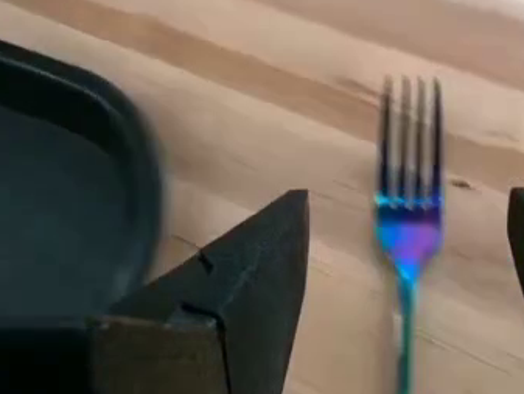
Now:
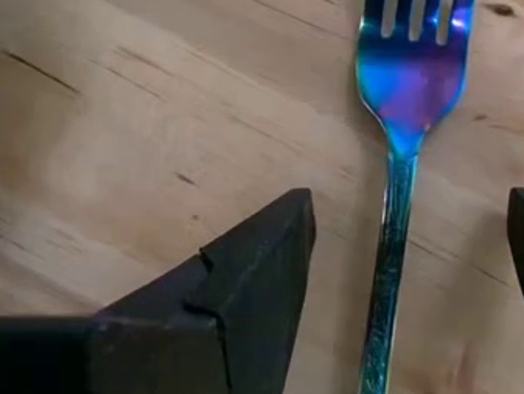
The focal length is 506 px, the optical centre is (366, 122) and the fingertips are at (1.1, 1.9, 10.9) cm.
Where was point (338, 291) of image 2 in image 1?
[374, 373]
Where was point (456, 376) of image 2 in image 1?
out of view
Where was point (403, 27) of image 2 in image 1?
[402, 199]
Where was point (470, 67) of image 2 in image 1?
[446, 222]
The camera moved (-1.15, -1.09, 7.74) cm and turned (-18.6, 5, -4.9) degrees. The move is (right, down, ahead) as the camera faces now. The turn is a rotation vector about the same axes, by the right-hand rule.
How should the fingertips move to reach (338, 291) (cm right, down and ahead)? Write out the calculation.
Match in image 1: (374, 373)
Lens distortion: small
Without the rotation = (374, 373) rotated by (18.6, -5, 4.9) degrees = (318, 190)
Shift in y = 190 - 291 = -101 px
Pixels from centre = 190 - 122 = 68 px
Depth = (focal length · move down - pixels from centre · move ahead) / shift = (506 · (-1.09) - 68 · 7.74) / (-101) = (-551.54 - 526.32) / (-101) = -1077.86 / (-101) = 10.7 cm
Right of the camera = (x - centre x) · depth / focal length = (338 - 366) · 10.7 / 506 = -0.6 cm
Down from the camera = (y - centre y) · depth / focal length = (291 - 122) · 10.7 / 506 = 3.6 cm
From the fingertips = (right, down, depth) - fingertips = (-0.6, 3.6, 10.7) - (1.1, 1.9, 10.9) = (-1.7, 1.7, -0.2) cm
If I closed now, would that point be between the fingertips? maybe
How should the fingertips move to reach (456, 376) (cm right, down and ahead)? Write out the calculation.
Match in image 1: out of view, so can't triangulate
Depth by eye ≈ 10.9 cm
Right of the camera = (x - centre x) · depth / focal length = (456 - 366) · 10.9 / 506 = 1.9 cm
Down from the camera = (y - centre y) · depth / focal length = (376 - 122) · 10.9 / 506 = 5.5 cm
From the fingertips = (right, down, depth) - fingertips = (1.9, 5.5, 10.9) - (1.1, 1.9, 10.9) = (0.8, 3.6, 0.0) cm
If I closed now, would that point be between the fingertips? no
